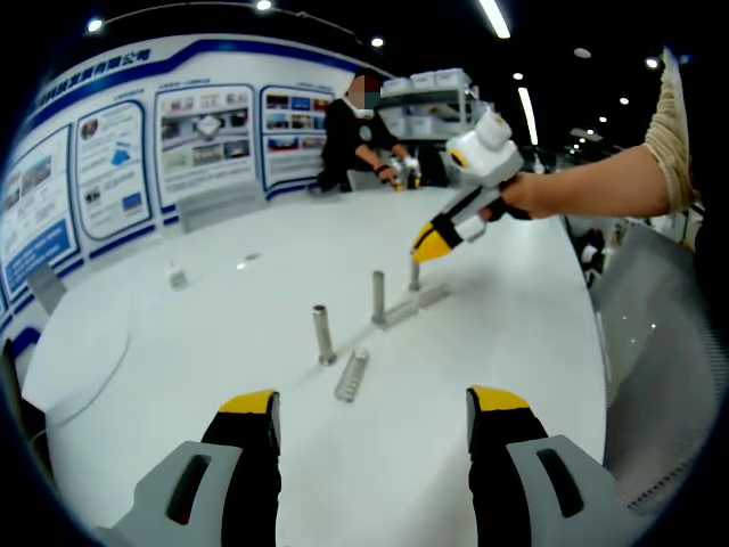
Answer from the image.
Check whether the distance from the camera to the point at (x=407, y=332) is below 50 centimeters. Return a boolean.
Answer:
True
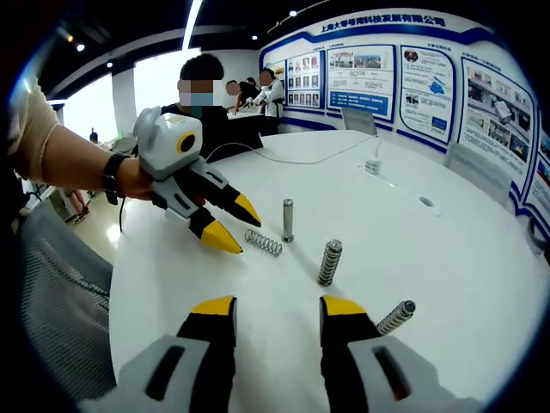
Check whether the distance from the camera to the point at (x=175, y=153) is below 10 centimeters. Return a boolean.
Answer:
False
